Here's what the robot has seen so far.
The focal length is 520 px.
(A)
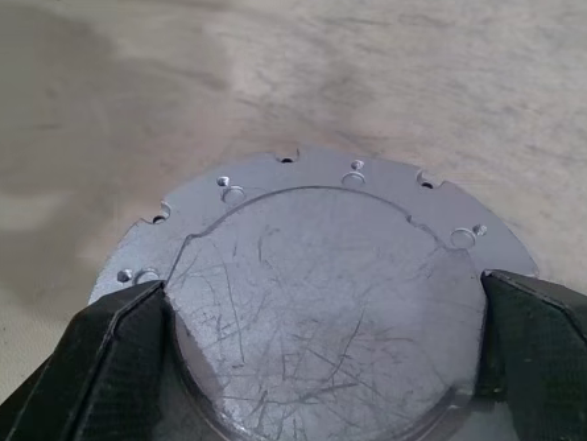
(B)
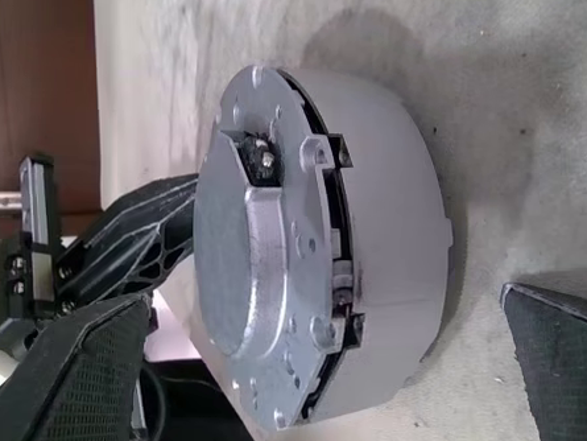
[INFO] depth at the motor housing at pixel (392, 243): 10 centimetres
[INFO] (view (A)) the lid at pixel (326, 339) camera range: 9 centimetres
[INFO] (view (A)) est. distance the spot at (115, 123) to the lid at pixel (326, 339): 13 centimetres
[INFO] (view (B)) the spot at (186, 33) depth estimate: 27 centimetres
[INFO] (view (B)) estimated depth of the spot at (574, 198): 9 centimetres
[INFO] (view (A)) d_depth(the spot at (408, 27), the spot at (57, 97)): 3 centimetres
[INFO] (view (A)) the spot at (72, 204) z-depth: 16 centimetres
